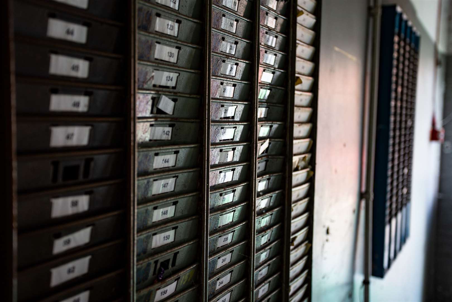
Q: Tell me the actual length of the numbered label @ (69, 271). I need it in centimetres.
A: Roughly 4.0 cm at its longest.
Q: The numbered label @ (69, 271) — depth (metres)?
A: 0.514 m, roughly.
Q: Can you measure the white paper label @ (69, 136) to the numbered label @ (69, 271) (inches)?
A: Somewhere around 4.6 in.
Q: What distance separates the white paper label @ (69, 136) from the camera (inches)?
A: 19.8 in or so.
